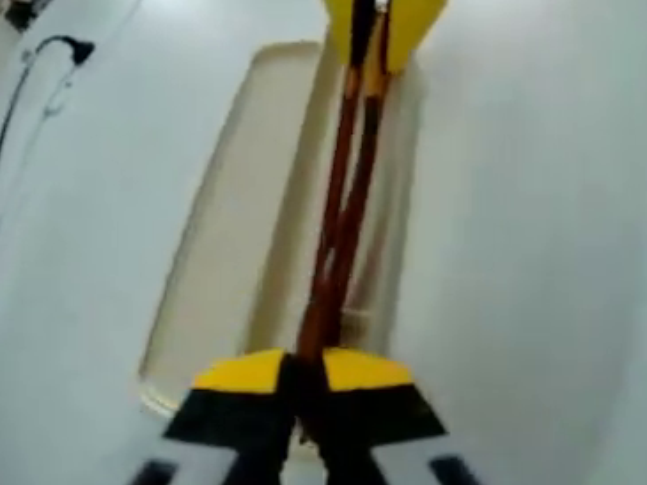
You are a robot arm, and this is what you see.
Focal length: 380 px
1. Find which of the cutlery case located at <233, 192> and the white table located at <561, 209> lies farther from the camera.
The farther one is the cutlery case.
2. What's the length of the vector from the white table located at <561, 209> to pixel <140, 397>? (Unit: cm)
About 23.4 cm.
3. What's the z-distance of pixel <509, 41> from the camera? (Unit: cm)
Looks like 18.1 cm.
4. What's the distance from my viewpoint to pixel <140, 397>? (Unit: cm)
17.7 cm.
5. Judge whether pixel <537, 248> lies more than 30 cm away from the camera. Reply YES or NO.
NO.
